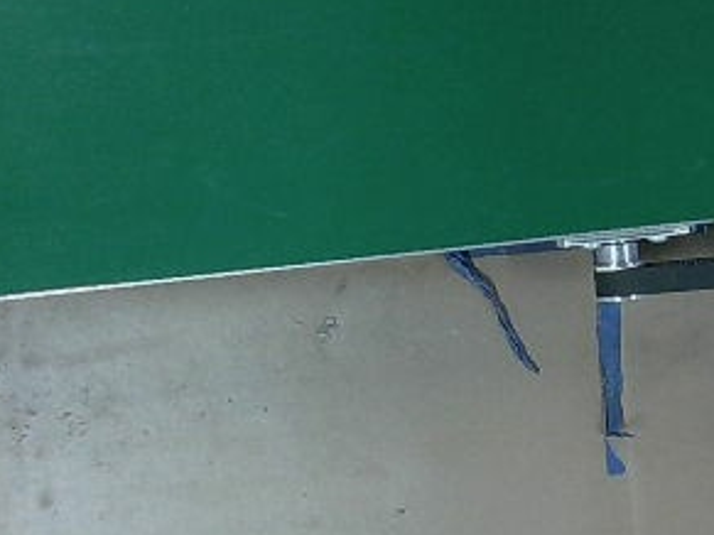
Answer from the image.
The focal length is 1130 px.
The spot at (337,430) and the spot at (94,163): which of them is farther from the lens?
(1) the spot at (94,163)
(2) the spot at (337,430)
(2)
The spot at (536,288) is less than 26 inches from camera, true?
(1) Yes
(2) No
(1)
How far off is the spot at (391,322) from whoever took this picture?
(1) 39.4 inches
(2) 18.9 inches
(2)
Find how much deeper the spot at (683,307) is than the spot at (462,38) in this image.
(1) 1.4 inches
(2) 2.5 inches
(2)
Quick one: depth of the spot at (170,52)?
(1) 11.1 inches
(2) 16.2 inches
(2)
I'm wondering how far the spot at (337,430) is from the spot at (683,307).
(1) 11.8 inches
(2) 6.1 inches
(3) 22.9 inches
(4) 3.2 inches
(2)
